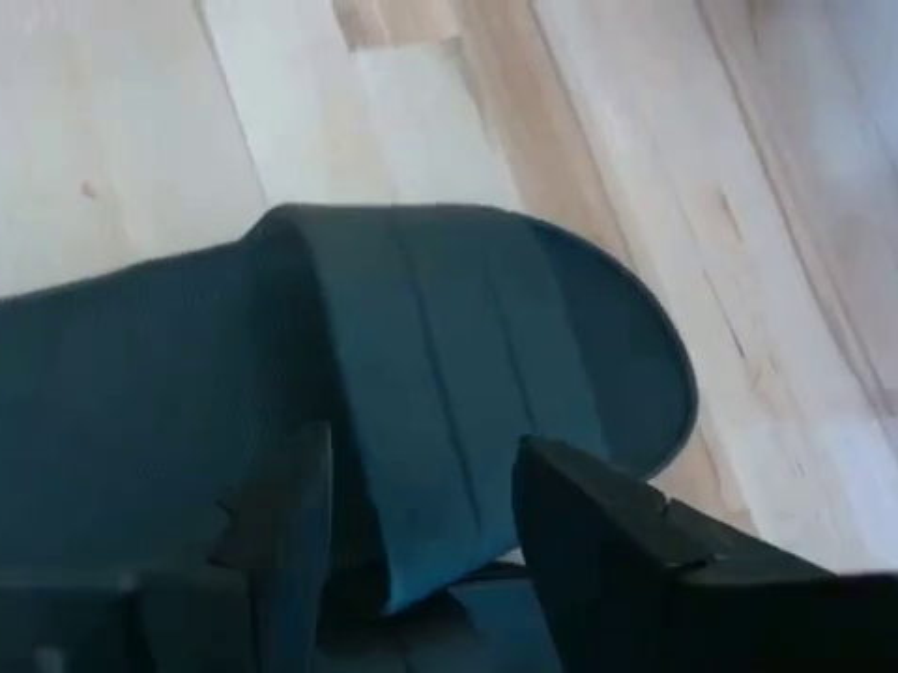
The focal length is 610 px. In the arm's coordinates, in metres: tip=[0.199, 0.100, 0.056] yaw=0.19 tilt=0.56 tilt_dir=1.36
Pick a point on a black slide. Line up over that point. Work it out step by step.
Black slide: pixel (14, 438)
Where the gripper would land: (399, 442)
Error right in the picture ≈ -0.080 m
Error up in the picture ≈ 0.000 m
Picture right, in the arm's axes = (cos(yaw), sin(yaw)) = (cos(0.19), sin(0.19)) = (0.982, 0.189)
Picture up, in the arm's axes = (-sin(yaw), cos(yaw)) = (-0.189, 0.982)
Move = error right × picture right + error up × picture up = -0.080 × (0.982, 0.189) + 0.000 × (-0.189, 0.982) = (-0.079, -0.015) m
Target = tip + move = (0.199, 0.100) + (-0.079, -0.015) = (0.120, 0.085) m
Distance to move = √((-0.079)² + (-0.015)²) = 0.080 m
Lined up before moving (within 0.02 m)? 0.080 ≥ 0.02, so no
